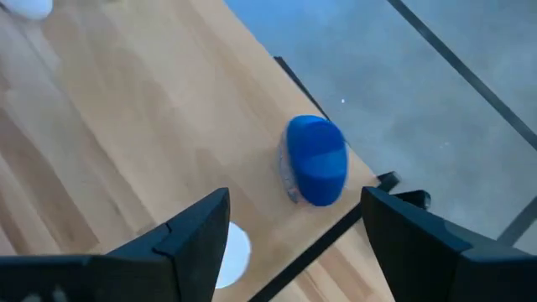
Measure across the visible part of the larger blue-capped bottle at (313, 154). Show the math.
Physical span: about 6.5 cm
Opposite edges: (313, 115), (313, 205)
Span in pixels = 205 - 115 = 90 px
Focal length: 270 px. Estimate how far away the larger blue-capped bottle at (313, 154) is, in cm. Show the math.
Depth = focal length * physical span / span in pixels = 270 * 6.5 / 90 = 19.5 cm
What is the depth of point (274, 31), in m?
1.507
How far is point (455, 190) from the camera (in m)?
1.374
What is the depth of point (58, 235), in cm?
37.0
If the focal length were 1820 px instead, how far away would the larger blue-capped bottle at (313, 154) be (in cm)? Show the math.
Depth = focal length * physical span / span in pixels = 1820 * 6.5 / 90 = 131.4 cm
